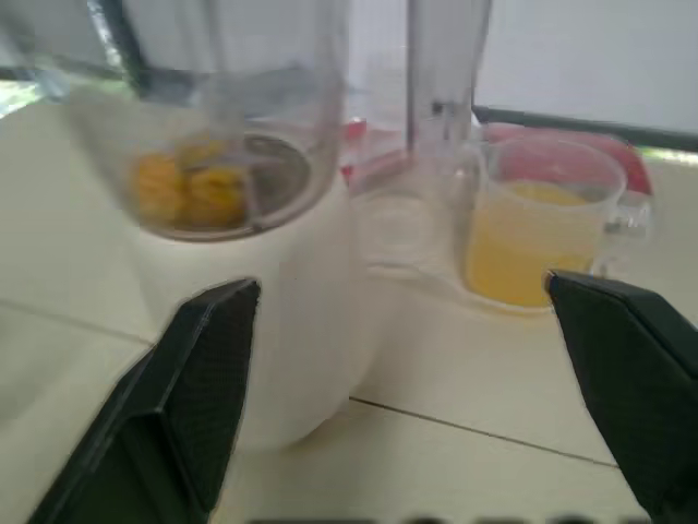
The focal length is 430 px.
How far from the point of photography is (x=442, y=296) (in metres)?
0.340

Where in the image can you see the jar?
[219,164]

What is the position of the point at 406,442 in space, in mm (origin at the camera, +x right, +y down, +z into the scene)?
(36, 108, 261)

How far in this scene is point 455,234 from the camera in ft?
1.248

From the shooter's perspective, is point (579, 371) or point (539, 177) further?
point (539, 177)

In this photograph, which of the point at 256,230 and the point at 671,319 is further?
the point at 256,230

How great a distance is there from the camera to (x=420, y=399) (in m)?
0.280

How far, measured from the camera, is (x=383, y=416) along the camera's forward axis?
0.893ft

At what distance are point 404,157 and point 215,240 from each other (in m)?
0.247

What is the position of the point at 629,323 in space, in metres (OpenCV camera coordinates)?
(0.047, 0.010, 0.071)

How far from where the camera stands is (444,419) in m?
0.269

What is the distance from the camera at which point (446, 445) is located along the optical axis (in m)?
0.258

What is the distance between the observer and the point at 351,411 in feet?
0.903

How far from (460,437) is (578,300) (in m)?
0.200

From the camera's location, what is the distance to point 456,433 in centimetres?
26.3

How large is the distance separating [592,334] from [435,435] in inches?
7.94

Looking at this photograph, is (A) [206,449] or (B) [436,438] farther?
(B) [436,438]
